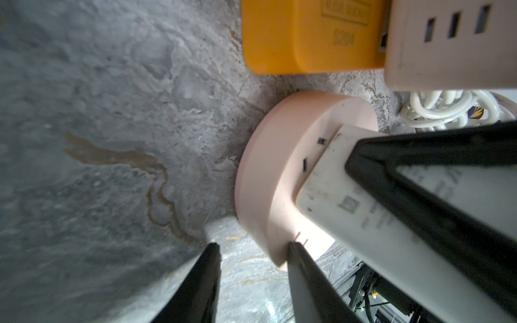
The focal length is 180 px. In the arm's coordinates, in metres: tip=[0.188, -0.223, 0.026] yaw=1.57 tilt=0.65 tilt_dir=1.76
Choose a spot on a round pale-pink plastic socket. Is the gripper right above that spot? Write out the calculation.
Round pale-pink plastic socket: pixel (268, 174)
Where the gripper would land: (236, 232)
Offset right in the picture ≈ 0.006 m
Offset up in the picture ≈ 0.044 m
Picture right, in the arm's axes = (cos(yaw), sin(yaw)) = (cos(1.57), sin(1.57)) = (0.001, 1.000)
Picture up, in the arm's axes = (-sin(yaw), cos(yaw)) = (-1.000, 0.001)
Move = offset right · picture right + offset up · picture up = 0.006 · (0.001, 1.000) + 0.044 · (-1.000, 0.001) = (-0.044, 0.006) m
Target = tip + move = (0.188, -0.223) + (-0.044, 0.006) = (0.144, -0.217) m
Length of the move = √((-0.044)² + 0.006²) = 0.044 m
Lined up (within 0.02 m)? 0.044 ≥ 0.02, so no
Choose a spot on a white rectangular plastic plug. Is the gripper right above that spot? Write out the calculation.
White rectangular plastic plug: pixel (335, 201)
Where the gripper would land: (236, 232)
Offset right in the picture ≈ 0.024 m
Offset up in the picture ≈ 0.035 m
Picture right, in the arm's axes = (cos(yaw), sin(yaw)) = (cos(1.57), sin(1.57)) = (0.001, 1.000)
Picture up, in the arm's axes = (-sin(yaw), cos(yaw)) = (-1.000, 0.001)
Move = offset right · picture right + offset up · picture up = 0.024 · (0.001, 1.000) + 0.035 · (-1.000, 0.001) = (-0.035, 0.024) m
Target = tip + move = (0.188, -0.223) + (-0.035, 0.024) = (0.153, -0.199) m
Length of the move = √((-0.035)² + 0.024²) = 0.042 m
Lined up (within 0.02 m)? 0.042 ≥ 0.02, so no
